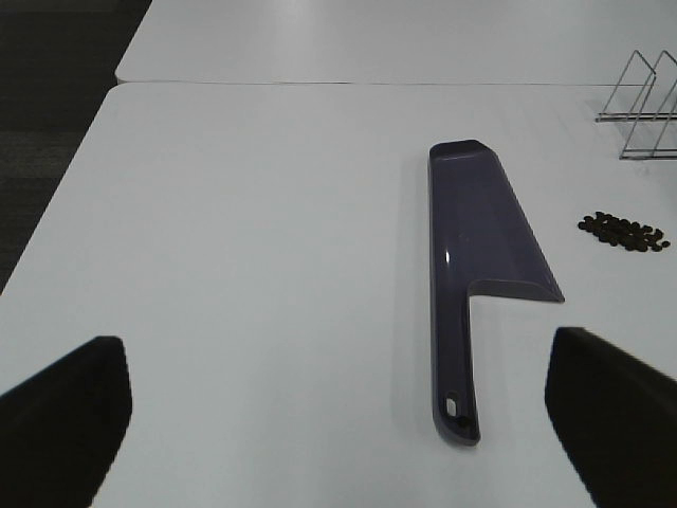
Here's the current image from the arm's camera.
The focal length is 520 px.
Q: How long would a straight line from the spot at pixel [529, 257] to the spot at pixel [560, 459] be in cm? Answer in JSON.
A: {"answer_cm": 17.2}
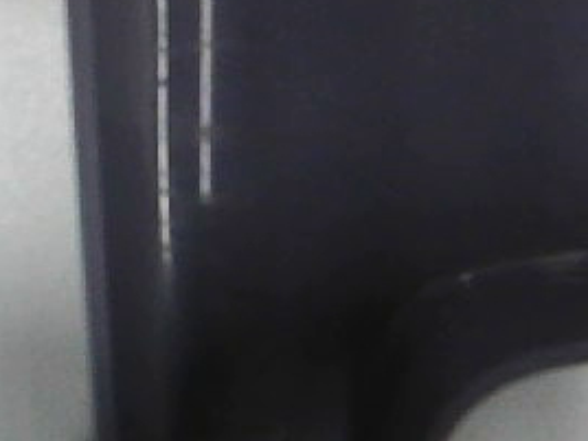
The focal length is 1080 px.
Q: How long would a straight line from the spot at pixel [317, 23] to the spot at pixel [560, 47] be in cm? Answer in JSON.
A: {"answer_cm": 2.5}
